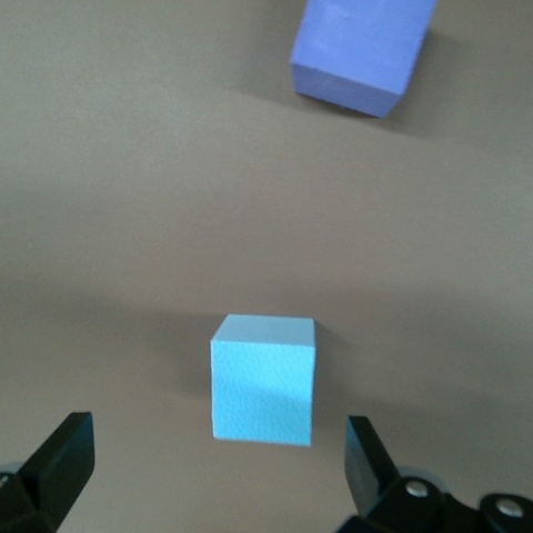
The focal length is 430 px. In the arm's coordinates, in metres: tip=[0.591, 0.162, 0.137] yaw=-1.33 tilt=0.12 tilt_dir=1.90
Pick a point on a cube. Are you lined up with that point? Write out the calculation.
Cube: pixel (264, 376)
Where the gripper would land: (247, 358)
Offset right in the picture ≈ 0.010 m
Offset up in the picture ≈ -0.011 m
Picture right, in the arm's axes = (cos(yaw), sin(yaw)) = (cos(-1.33), sin(-1.33)) = (0.238, -0.971)
Picture up, in the arm's axes = (-sin(yaw), cos(yaw)) = (0.971, 0.238)
Move = offset right * picture right + offset up * picture up = 0.010 * (0.238, -0.971) + (-0.011) * (0.971, 0.238) = (-0.008, -0.012) m
Goal = tip + move = (0.591, 0.162) + (-0.008, -0.012) = (0.583, 0.150) m
Length of the move = sqrt((-0.008)^2 + (-0.012)^2) = 0.014 m
Lined up (within 0.02 m)? 0.014 < 0.02, so yes
